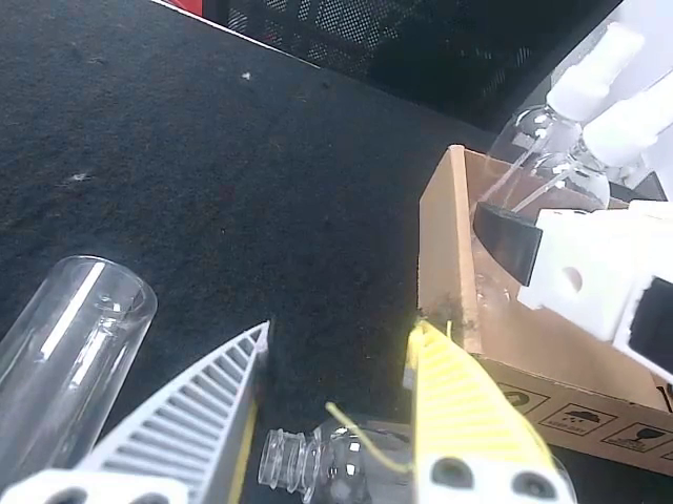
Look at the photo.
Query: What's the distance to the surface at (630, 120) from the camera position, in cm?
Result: 19.4 centimetres
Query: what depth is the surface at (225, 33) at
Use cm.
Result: 37.8 centimetres
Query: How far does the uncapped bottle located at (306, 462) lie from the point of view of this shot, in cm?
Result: 16.9 centimetres
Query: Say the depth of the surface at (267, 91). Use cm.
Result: 34.1 centimetres
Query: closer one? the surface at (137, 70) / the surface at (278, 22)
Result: The surface at (137, 70)
